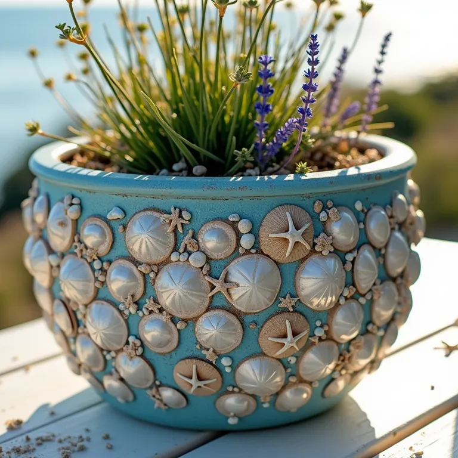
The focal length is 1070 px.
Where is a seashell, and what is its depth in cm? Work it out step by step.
Location: (320, 281)
Edges: (312, 308), (330, 253)
Size in the image = sqrt((330 - 312)^2 + (308 - 253)^2) = 58 px
True size: about 4.6 cm
Depth = focal length * true size / size in the image = 1070 * 4.6 / 58 = 84.9 cm
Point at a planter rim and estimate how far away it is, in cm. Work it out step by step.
Location: (224, 183)
Edges: (35, 175), (414, 166)
Size in the image = sqrt((414 - 35)^2 + (175 - 166)^2) = 379 px
True size: about 29.8 cm
Depth = focal length * true size / size in the image = 1070 * 29.8 / 379 = 84.1 cm
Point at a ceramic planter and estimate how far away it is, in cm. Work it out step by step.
Location: (224, 285)
Edges: (35, 285), (414, 282)
Size in the image = sqrt((414 - 35)^2 + (285 - 282)^2) = 379 px
True size: about 30.5 cm
Depth = focal length * true size / size in the image = 1070 * 30.5 / 379 = 86.1 cm
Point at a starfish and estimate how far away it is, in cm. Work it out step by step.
Location: (293, 235)
Edges: (288, 212), (291, 253)
Size in the image = sqrt((291 - 288)^2 + (253 - 212)^2) = 41 px
True size: about 3.2 cm
Depth = focal length * true size / size in the image = 1070 * 3.2 / 41 = 83.5 cm
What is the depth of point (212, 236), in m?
0.824
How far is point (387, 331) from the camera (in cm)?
92.5
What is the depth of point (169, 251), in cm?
83.5
